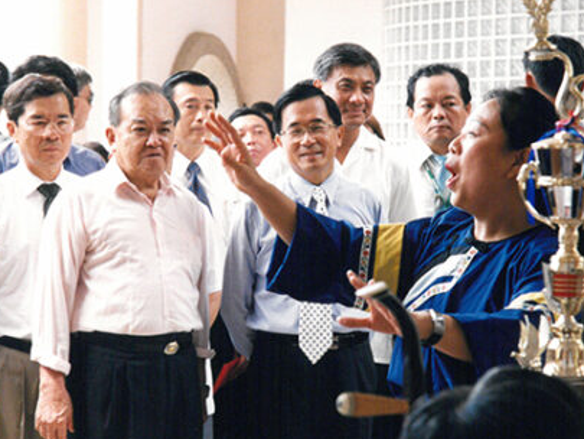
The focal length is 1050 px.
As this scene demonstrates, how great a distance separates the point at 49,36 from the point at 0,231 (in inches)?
144

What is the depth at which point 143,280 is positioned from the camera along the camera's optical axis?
2.96 metres

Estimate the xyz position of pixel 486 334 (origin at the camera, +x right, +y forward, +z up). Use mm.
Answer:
(358, 1925, -211)

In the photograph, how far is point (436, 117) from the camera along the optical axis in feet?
12.5

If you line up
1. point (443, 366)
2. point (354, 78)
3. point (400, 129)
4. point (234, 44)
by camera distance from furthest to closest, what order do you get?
point (400, 129) → point (234, 44) → point (354, 78) → point (443, 366)

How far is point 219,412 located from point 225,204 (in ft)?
4.58

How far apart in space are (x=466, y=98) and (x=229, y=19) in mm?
5447

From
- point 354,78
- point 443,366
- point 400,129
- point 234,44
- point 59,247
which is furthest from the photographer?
point 400,129

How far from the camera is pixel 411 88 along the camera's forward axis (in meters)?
3.98

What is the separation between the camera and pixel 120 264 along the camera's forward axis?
2.97 m

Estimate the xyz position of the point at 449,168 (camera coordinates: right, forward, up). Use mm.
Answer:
(332, 2208, 108)

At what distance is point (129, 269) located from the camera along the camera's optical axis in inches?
117

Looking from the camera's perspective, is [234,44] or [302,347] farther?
[234,44]

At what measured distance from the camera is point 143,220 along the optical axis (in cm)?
303

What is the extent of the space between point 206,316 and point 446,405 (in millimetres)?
2307

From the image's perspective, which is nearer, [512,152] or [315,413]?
[512,152]

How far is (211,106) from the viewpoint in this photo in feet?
14.3

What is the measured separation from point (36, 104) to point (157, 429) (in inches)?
41.5

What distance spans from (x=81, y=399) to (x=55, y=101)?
3.01ft

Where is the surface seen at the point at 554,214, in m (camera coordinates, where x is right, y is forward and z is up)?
(0.46, 1.84, 0.01)

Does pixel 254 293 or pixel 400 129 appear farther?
pixel 400 129

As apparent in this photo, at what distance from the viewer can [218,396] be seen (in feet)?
11.3

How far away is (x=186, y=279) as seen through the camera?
308 cm
